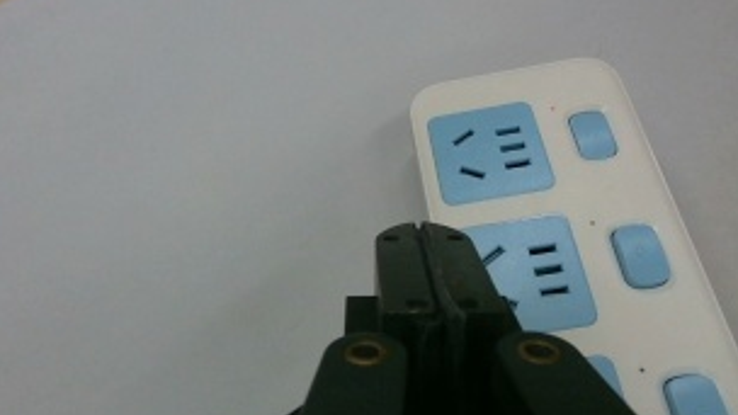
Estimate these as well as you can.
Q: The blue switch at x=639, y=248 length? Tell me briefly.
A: Physically, the blue switch at x=639, y=248 is about 1.7 centimetres in length.
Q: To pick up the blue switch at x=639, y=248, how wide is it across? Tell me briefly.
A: A grasp on the blue switch at x=639, y=248 requires a jaw opening of about 1.2 centimetres.
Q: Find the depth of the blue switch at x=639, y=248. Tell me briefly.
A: From where the picture was taken, the blue switch at x=639, y=248 is about 14.4 centimetres away.
